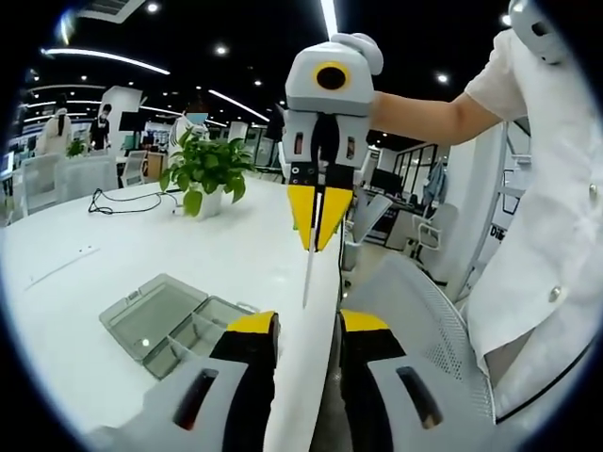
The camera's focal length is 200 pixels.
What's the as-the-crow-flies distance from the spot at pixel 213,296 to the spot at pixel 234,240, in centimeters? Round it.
30 centimeters
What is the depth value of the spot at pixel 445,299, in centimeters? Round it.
19 centimeters
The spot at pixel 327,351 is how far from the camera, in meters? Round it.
0.26 meters
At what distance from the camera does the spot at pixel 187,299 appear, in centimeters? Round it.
25 centimeters
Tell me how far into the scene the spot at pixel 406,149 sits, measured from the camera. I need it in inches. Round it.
183 inches
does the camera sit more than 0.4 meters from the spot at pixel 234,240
Yes
